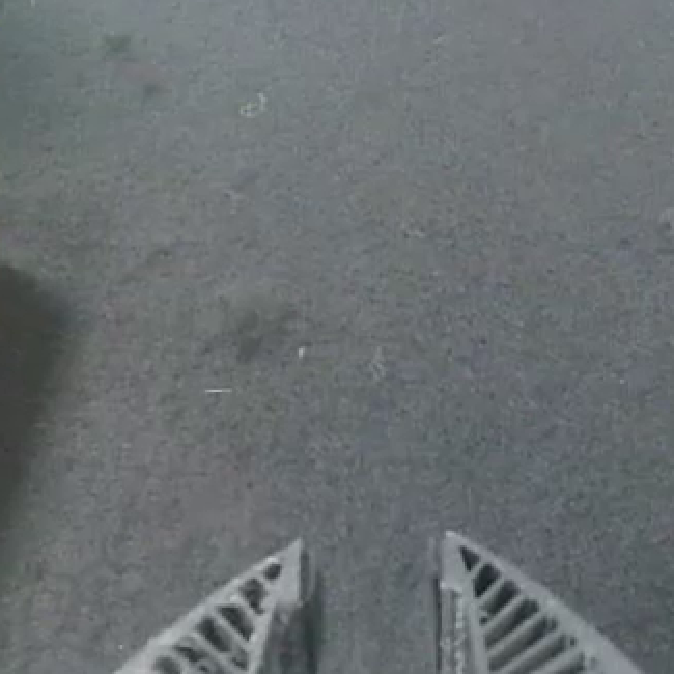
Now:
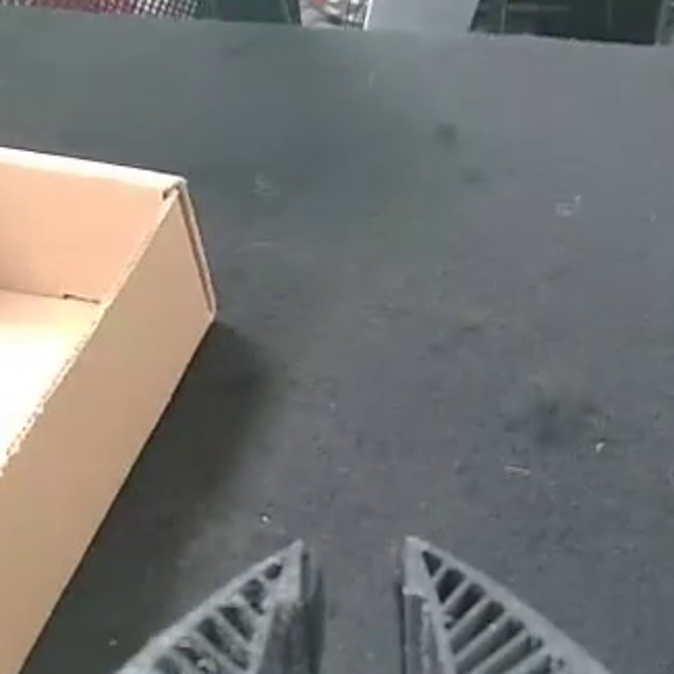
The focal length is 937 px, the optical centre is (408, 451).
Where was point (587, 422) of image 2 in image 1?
[289, 328]
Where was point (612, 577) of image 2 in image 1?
[323, 480]
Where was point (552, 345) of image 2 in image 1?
[247, 255]
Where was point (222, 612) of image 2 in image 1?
on the gripper
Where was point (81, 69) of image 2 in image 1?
out of view
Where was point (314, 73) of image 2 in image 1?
out of view
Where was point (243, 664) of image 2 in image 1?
on the gripper
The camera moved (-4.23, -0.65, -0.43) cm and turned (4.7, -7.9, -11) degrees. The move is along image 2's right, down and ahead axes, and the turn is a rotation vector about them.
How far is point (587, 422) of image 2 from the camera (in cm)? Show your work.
In image 1: (289, 328)
Lens distortion: small
Without the rotation = (289, 328) rotated by (-4.7, 7.9, 11) degrees = (436, 398)
Parallax in x = 436 - 587 = -151 px
Pixels from centre = 436 - 408 = 28 px
Depth = (focal length * move right - pixels from centre * move ahead) / parallax = (937 * (-4.23) - 28 * (-0.43)) / (-151) = (-3963.51 - (-12.04)) / (-151) = -3951.47 / (-151) = 26.2 cm
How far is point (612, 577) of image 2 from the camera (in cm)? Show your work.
In image 1: (323, 480)
Lens distortion: small
Without the rotation = (323, 480) rotated by (-4.7, 7.9, 11) degrees = (440, 552)
Parallax in x = 440 - 612 = -172 px
Pixels from centre = 440 - 408 = 32 px
Depth = (focal length * move right - pixels from centre * move ahead) / parallax = (937 * (-4.23) - 32 * (-0.43)) / (-172) = (-3963.51 - (-13.76)) / (-172) = -3949.75 / (-172) = 23.0 cm
